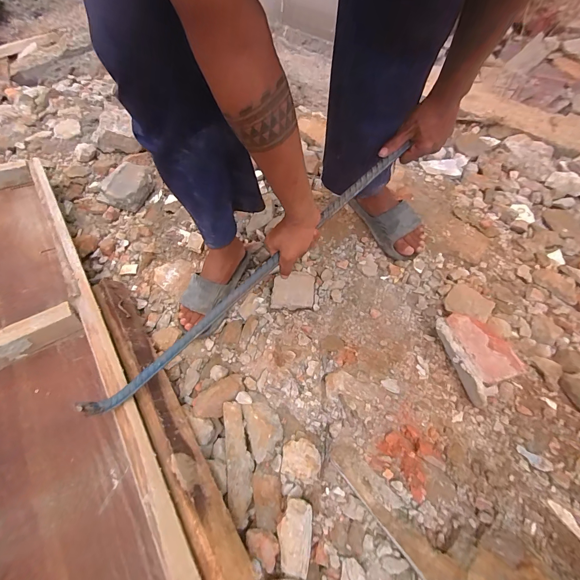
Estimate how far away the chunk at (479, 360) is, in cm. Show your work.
Edge pixels: (441, 317), (495, 394)
Real size ≈ 17.3 cm
Size in pixels = √((495 - 441)² + (394 - 317)²) = 94 px
Focal length ≈ 310 px
Depth = focal length · real size / size in pixels = 310 · 17.3 / 94 = 57.1 cm
